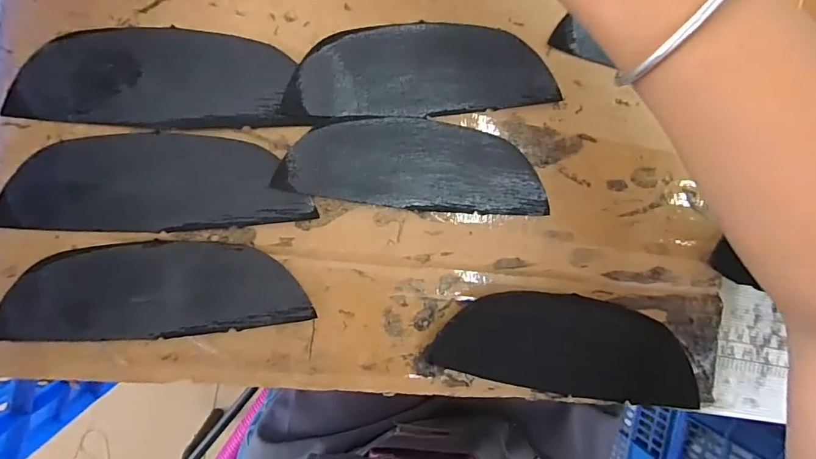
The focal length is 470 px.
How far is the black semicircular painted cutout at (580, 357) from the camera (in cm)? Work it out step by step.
Edges: (428, 346), (699, 391)
Actual span ≈ 14.7 cm
Span in pixels = √((699 - 428)² + (391 - 346)²) = 275 px
Distance from the camera = focal length × actual span / span in pixels = 470 × 14.7 / 275 = 25.1 cm
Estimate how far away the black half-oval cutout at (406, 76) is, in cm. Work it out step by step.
Edges: (284, 95), (560, 90)
Actual span ≈ 14.5 cm
Span in pixels = √((560 - 284)² + (95 - 90)²) = 276 px
Distance from the camera = focal length × actual span / span in pixels = 470 × 14.5 / 276 = 24.7 cm
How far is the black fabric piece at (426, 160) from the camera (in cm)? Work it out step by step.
Edges: (274, 175), (548, 200)
Actual span ≈ 14.5 cm
Span in pixels = √((548 - 274)² + (200 - 175)²) = 275 px
Distance from the camera = focal length × actual span / span in pixels = 470 × 14.5 / 275 = 24.8 cm
